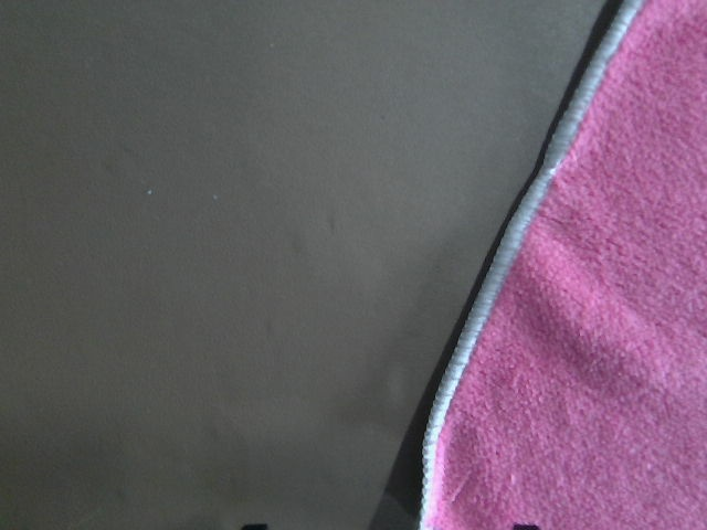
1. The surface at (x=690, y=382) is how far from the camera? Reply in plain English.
As far as I can tell, the surface at (x=690, y=382) is 175 mm from the camera.
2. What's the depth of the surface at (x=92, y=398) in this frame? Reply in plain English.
The surface at (x=92, y=398) appears at a camera distance of 167 mm.
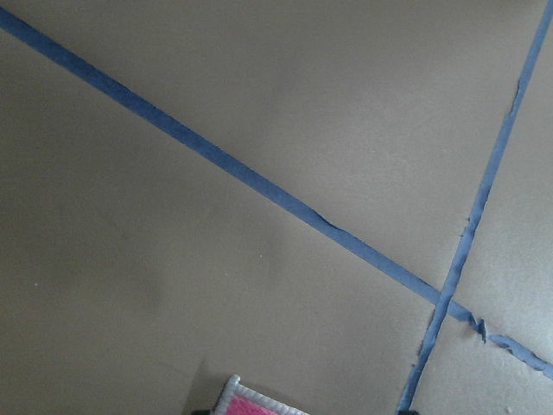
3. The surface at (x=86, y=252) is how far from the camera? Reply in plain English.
As far as I can tell, the surface at (x=86, y=252) is 210 mm from the camera.
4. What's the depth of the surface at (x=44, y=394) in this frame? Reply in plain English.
The surface at (x=44, y=394) appears at a camera distance of 195 mm.
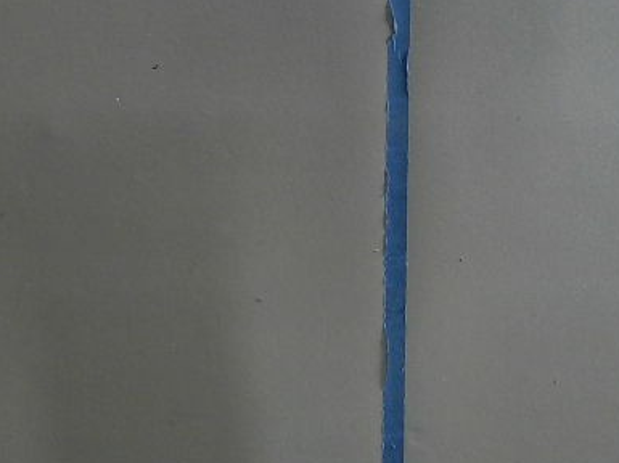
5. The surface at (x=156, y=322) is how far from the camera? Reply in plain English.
As far as I can tell, the surface at (x=156, y=322) is 350 mm from the camera.
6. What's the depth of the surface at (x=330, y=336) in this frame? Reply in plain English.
The surface at (x=330, y=336) appears at a camera distance of 349 mm.
